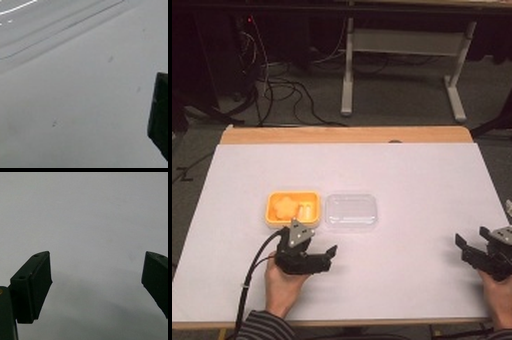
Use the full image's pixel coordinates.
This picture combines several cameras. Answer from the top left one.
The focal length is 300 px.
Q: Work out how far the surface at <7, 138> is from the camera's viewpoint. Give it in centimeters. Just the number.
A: 13.1
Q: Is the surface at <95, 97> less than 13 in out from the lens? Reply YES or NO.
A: YES.
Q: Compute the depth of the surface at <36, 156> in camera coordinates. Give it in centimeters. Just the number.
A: 13.1
